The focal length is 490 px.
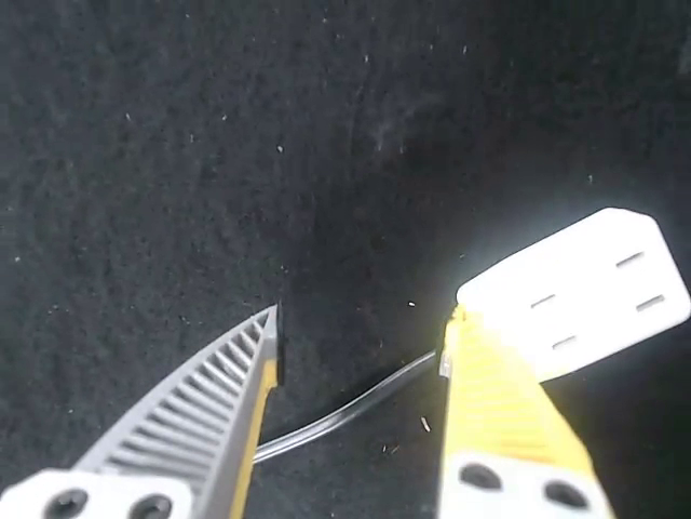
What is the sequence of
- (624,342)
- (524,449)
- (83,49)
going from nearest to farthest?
1. (524,449)
2. (624,342)
3. (83,49)

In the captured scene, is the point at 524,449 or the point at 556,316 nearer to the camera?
the point at 524,449

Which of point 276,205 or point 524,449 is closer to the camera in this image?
point 524,449

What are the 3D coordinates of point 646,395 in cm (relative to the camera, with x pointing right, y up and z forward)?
(9.1, -4.1, 14.2)

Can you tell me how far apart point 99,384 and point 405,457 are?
0.095 m

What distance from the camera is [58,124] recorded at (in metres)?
0.143

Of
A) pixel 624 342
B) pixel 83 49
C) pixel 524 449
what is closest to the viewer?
pixel 524 449

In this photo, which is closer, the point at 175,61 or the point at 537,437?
the point at 537,437

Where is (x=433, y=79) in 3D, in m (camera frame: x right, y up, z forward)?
(0.028, 0.048, 0.136)

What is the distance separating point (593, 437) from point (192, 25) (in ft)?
0.542

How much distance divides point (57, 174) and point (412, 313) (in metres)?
0.111

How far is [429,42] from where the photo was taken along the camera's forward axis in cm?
13.5

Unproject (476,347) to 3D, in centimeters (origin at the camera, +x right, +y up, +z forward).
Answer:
(3.2, -2.1, 10.8)

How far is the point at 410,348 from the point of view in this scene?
14.4cm

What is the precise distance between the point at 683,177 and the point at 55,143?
17.8cm

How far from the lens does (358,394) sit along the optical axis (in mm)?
147

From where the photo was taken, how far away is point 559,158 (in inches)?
5.38

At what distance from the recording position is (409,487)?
0.149 metres

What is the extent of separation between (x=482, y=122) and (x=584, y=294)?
53mm

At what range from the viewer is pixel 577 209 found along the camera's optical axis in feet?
0.452

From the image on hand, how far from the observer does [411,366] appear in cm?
14.5

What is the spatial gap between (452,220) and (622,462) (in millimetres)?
88

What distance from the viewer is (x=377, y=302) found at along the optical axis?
143 mm
